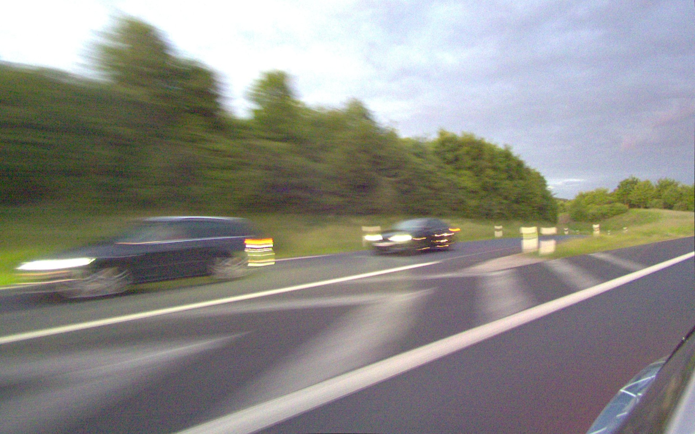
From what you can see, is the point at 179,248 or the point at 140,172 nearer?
the point at 179,248

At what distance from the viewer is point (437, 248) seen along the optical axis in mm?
16831

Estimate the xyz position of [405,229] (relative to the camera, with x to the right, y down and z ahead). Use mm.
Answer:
(2461, 626, 14151)

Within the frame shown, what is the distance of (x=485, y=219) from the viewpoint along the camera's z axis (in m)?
39.9

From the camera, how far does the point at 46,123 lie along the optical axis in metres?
12.9

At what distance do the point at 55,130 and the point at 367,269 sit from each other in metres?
12.9

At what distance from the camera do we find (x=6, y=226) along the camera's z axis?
11.5 metres

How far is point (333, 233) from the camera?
19.5 metres

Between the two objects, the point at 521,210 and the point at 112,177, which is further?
the point at 521,210

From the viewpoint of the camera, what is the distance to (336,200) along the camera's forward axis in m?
21.7

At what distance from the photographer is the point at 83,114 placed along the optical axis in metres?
14.0

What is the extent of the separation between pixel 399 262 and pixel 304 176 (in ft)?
39.3

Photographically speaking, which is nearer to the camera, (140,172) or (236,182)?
(140,172)

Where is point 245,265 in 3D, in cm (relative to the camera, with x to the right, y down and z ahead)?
(-234, 122, 861)

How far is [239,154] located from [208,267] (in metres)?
13.1

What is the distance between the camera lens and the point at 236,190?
18.4m

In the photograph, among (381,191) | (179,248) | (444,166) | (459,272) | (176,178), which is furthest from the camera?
(444,166)

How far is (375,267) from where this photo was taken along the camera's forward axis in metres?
10.3

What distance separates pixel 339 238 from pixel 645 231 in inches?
885

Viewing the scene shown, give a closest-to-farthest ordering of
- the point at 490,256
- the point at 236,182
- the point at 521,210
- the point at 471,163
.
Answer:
the point at 490,256
the point at 236,182
the point at 471,163
the point at 521,210

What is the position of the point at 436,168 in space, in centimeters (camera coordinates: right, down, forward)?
(896, -412, 3462)

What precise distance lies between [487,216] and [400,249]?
3176cm

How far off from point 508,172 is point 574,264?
44789 mm
